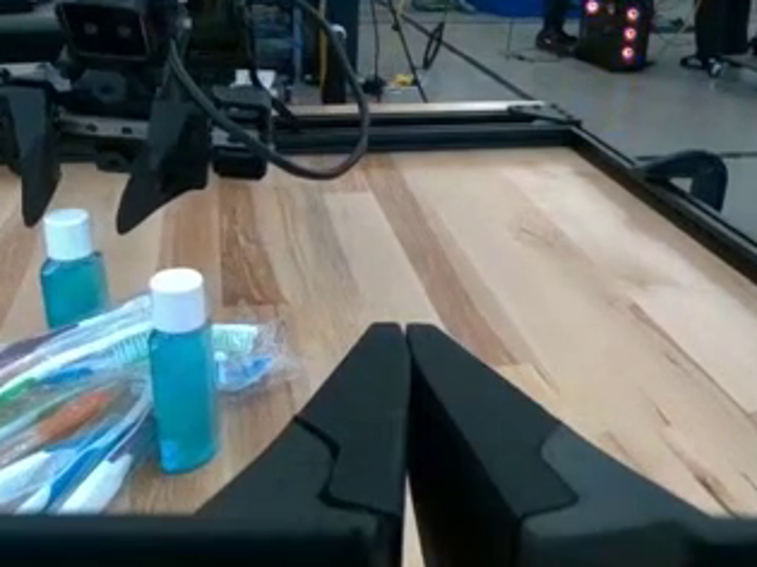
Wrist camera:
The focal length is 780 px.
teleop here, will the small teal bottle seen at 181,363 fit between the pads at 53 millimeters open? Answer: yes
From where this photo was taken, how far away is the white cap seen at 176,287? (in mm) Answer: Estimated at 326 millimeters.
